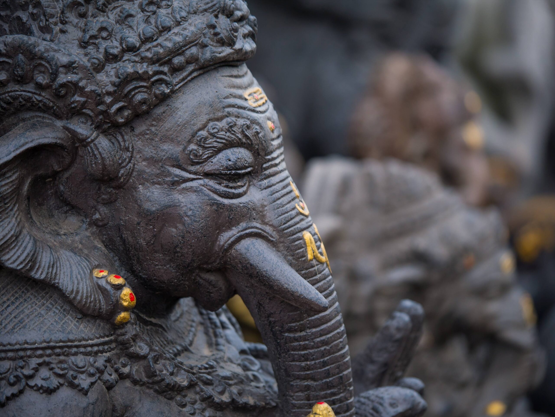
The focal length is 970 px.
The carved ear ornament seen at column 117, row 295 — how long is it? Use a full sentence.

Taking its longest dimension, the carved ear ornament seen at column 117, row 295 measures about 2.0 inches.

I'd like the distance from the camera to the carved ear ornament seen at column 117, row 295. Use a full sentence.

Relative to the camera, the carved ear ornament seen at column 117, row 295 sits at a depth of 33.3 inches.

